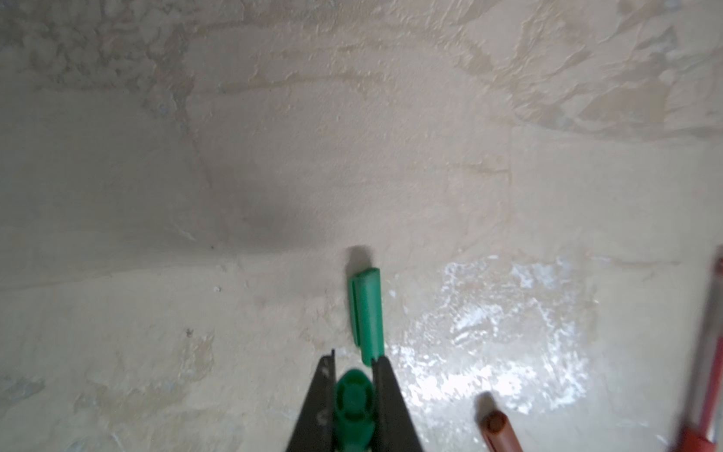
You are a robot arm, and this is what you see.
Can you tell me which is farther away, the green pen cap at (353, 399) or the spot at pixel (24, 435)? the spot at pixel (24, 435)
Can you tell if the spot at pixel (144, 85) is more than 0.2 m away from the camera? no
